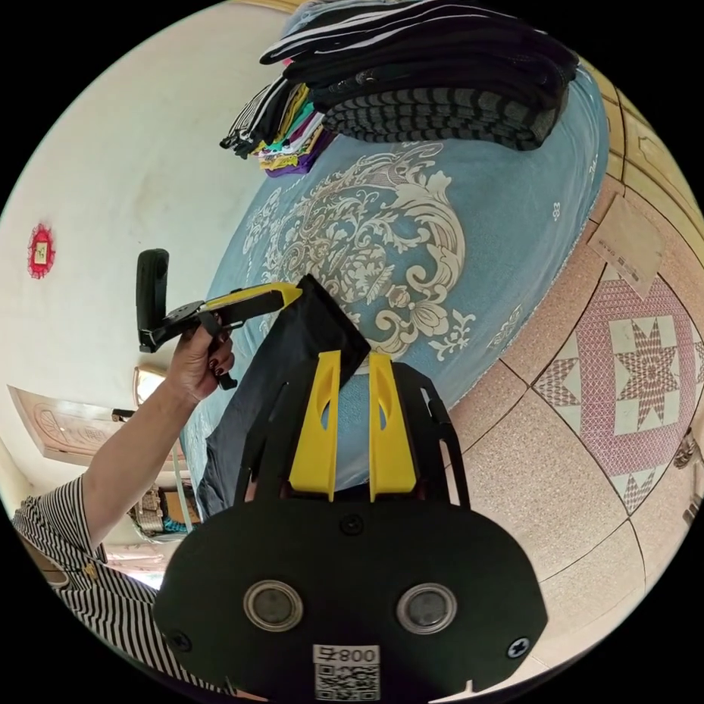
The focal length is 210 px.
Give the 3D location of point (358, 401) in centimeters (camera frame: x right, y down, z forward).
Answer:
(0.6, 4.6, 19.4)

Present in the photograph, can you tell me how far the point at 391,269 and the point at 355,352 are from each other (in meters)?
0.080

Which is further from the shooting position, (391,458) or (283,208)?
(283,208)

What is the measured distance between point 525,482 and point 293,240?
2.560 ft

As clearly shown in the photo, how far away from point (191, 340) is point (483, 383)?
66.1 centimetres

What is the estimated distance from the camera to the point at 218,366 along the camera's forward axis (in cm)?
23.5

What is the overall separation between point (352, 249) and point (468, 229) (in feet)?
0.387

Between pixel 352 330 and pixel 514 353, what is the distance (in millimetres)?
525

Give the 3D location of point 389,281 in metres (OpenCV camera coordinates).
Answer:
(0.033, -0.061, 0.176)

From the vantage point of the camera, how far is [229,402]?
37.4cm

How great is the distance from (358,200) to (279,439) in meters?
0.262

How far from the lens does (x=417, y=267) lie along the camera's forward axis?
0.162 meters

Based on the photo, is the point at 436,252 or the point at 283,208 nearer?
the point at 436,252

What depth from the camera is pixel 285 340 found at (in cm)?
25.7

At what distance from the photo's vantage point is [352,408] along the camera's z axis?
196 millimetres

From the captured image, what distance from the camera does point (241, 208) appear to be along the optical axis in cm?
57.2

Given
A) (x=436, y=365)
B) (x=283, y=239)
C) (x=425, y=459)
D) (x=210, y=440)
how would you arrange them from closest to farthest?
(x=425, y=459)
(x=436, y=365)
(x=283, y=239)
(x=210, y=440)

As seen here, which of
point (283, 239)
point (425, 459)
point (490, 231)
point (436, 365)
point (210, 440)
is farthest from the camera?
point (210, 440)

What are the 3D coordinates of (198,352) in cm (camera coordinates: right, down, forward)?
(-17.5, -0.1, 20.6)

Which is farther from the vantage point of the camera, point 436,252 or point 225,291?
point 225,291

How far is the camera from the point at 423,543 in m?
0.037

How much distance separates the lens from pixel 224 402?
0.412m

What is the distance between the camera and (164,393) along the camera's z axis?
0.686 feet
